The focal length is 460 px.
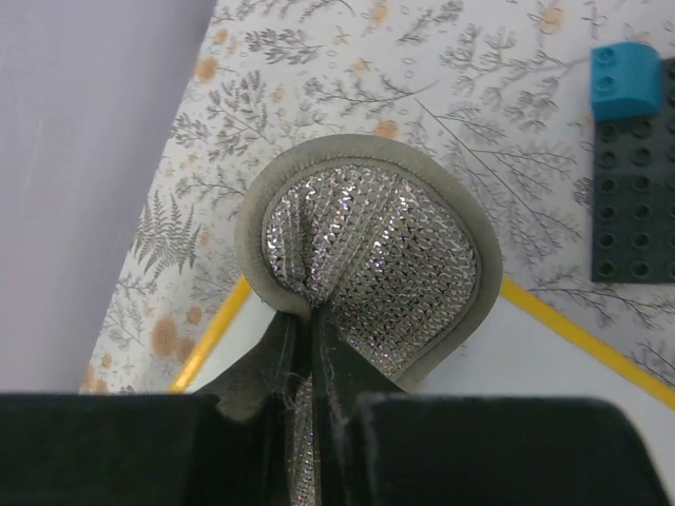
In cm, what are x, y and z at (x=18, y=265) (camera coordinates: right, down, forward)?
(-37.1, 1.4, 50.2)

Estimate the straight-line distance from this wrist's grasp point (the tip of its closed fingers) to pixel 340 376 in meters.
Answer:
0.06

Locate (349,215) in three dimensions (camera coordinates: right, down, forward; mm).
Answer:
(3, -10, 121)

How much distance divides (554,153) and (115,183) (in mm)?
487

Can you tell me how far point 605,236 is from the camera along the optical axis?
27.3cm

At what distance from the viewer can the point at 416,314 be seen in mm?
133

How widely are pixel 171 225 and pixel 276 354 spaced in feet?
1.46

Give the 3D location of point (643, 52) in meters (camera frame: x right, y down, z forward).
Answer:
(0.163, -0.108, 0.254)

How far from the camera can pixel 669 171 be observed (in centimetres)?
25.9

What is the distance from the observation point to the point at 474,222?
12.3 cm

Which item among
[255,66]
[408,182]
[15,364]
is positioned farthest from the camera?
[15,364]

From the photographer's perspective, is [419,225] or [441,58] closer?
[419,225]

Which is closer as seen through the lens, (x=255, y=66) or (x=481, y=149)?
(x=481, y=149)

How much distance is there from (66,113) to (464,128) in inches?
16.53

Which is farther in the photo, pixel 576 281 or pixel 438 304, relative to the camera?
pixel 576 281

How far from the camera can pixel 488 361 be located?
16.3 centimetres

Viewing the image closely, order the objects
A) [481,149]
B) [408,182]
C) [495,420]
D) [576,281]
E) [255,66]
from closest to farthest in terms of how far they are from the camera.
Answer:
[495,420] → [408,182] → [576,281] → [481,149] → [255,66]

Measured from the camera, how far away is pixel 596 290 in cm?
27.7

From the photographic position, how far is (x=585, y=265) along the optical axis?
28.2cm

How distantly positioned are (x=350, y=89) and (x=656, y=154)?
226 mm

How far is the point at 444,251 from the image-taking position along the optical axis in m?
0.12

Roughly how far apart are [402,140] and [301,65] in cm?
13.8

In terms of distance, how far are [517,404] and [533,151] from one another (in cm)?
30.5

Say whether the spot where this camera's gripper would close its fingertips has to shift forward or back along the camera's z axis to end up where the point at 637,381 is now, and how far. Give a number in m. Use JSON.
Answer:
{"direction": "forward", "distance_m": 0.021}

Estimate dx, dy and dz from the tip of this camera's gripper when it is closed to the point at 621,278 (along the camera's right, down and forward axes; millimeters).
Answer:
(171, -5, 119)

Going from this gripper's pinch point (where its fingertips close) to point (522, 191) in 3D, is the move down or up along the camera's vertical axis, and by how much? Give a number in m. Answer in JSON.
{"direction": "up", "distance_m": 0.060}

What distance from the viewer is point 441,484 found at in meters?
0.03
